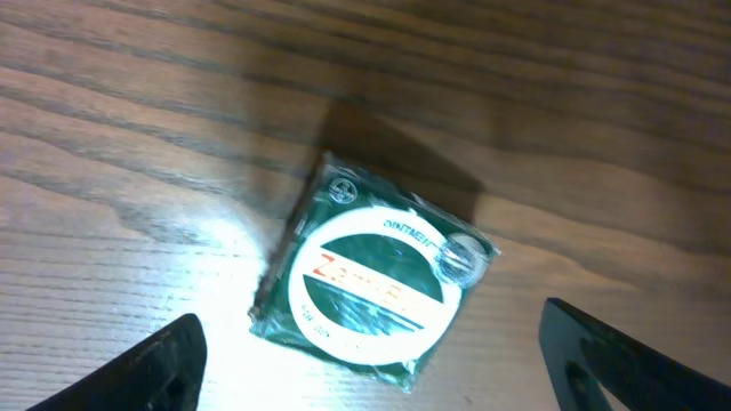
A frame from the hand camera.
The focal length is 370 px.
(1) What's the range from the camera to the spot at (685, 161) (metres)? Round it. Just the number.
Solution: 0.15
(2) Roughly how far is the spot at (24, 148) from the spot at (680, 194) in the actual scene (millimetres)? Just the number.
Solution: 244
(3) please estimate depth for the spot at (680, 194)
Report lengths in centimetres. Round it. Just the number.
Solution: 15
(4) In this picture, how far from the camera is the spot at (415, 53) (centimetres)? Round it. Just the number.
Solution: 13
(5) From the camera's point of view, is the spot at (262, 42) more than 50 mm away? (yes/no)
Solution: yes
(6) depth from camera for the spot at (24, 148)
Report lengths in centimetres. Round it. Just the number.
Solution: 12
